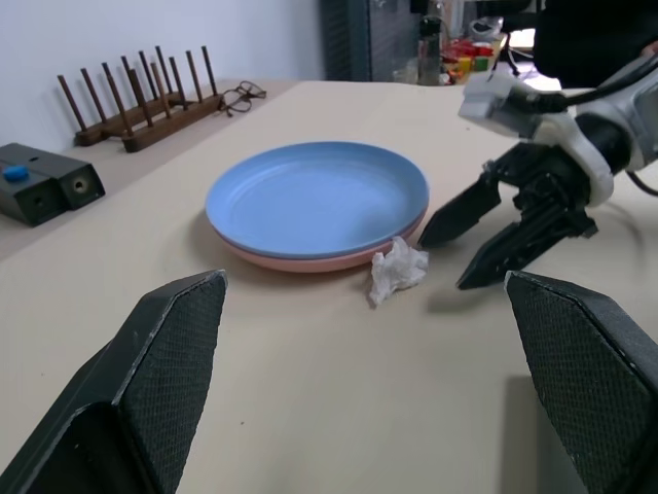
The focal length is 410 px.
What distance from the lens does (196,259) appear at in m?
0.34

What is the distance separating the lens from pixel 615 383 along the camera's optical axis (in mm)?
63

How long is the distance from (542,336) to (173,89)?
0.83m

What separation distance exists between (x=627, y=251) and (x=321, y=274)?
0.24 metres

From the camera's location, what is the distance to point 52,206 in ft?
1.40

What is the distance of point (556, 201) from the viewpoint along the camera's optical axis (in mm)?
246

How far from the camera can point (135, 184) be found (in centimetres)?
48.6

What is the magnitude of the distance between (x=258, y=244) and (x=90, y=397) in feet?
0.88

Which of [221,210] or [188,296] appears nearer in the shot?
[188,296]

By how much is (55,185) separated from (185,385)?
0.44 meters

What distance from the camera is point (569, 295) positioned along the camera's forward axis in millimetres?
77

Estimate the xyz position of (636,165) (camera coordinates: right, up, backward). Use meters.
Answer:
(0.202, 0.056, -0.262)

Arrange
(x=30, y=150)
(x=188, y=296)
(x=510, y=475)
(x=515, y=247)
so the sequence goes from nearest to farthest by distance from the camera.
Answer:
1. (x=188, y=296)
2. (x=510, y=475)
3. (x=515, y=247)
4. (x=30, y=150)

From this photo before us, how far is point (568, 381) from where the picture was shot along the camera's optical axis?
0.08 meters

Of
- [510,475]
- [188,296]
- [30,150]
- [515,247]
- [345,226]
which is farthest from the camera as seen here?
[30,150]

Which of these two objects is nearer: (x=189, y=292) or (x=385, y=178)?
(x=189, y=292)

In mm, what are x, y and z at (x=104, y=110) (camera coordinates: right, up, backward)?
(-381, 235, -674)

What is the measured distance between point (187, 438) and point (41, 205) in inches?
17.62

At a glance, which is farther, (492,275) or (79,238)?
(79,238)

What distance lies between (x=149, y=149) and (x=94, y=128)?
141mm

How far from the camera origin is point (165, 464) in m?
0.07

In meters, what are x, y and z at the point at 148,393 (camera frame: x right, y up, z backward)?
(-0.028, -0.023, -0.063)

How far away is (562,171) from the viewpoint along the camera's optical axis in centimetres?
24.6
